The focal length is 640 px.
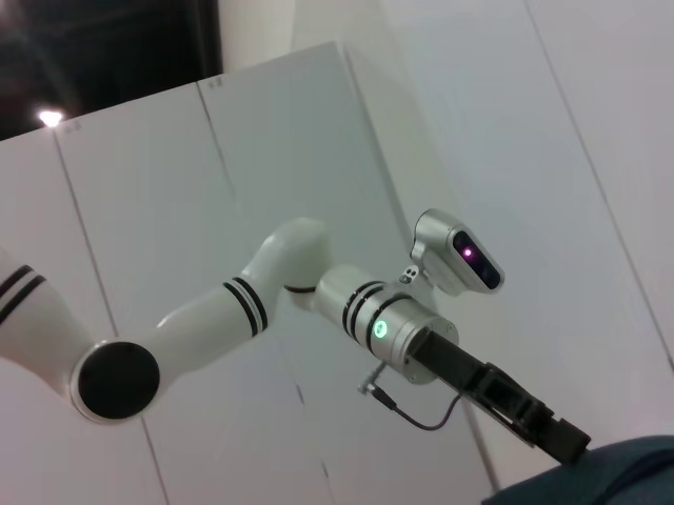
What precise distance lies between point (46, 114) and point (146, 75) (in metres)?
0.775

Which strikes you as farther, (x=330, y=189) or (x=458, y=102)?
(x=330, y=189)

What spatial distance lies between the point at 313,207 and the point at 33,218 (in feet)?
2.338

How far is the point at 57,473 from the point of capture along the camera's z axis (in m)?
1.595

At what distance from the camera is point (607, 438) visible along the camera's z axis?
963 millimetres

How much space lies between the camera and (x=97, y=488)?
1.601 m

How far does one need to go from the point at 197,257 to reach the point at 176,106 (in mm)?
400

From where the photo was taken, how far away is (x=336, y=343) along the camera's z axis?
1682 millimetres

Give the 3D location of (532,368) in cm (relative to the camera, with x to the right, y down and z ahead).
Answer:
(33.9, 20.5, 115.8)

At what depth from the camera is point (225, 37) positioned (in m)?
3.797

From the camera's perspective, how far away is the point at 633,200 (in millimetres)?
729

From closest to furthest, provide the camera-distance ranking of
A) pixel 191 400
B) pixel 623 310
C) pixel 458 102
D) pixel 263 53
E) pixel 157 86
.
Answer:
pixel 623 310 < pixel 458 102 < pixel 191 400 < pixel 263 53 < pixel 157 86

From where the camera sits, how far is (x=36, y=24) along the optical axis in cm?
411.3

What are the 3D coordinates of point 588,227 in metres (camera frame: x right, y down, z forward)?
(0.317, -0.036, 0.834)

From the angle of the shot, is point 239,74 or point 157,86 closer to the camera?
point 239,74

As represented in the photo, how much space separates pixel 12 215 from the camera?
5.362ft

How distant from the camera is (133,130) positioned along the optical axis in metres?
1.671

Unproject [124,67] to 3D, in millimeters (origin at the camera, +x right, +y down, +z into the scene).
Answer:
(-1606, -1374, 4703)

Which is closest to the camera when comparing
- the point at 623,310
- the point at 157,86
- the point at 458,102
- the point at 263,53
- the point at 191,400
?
the point at 623,310

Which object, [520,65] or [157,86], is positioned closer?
[520,65]

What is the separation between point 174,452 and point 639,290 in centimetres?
125.2

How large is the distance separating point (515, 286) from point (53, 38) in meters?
4.128

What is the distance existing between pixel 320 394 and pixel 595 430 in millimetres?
820
